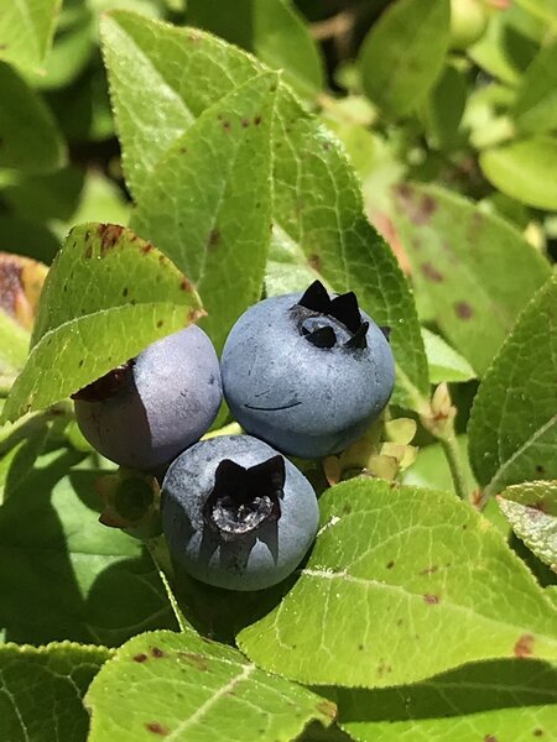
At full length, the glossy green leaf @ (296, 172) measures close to 3.1 cm.
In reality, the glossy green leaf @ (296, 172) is 1.3 cm wide.
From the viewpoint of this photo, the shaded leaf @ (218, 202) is 9.6 cm away.
